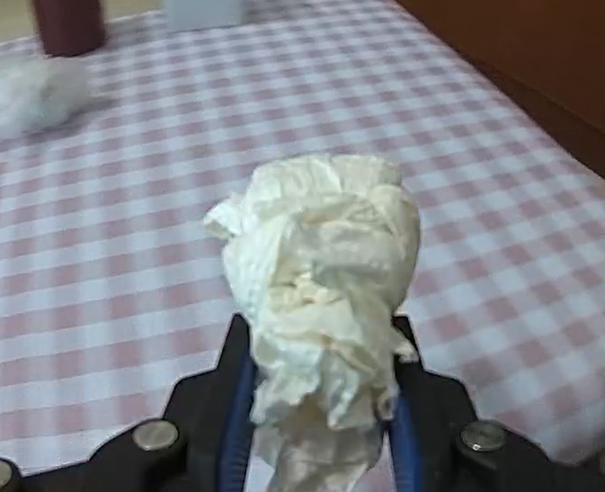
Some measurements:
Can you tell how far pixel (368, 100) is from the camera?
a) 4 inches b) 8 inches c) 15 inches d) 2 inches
c)
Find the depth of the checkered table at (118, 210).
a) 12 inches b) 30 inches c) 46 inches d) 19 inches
a)
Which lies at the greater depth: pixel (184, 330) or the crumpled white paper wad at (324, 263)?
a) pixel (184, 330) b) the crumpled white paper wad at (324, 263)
a)
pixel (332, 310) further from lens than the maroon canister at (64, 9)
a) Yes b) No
b)
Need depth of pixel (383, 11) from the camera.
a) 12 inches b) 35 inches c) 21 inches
c)
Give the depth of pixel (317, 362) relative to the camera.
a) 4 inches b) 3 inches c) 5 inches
a)
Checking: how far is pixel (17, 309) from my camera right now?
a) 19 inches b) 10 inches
b)
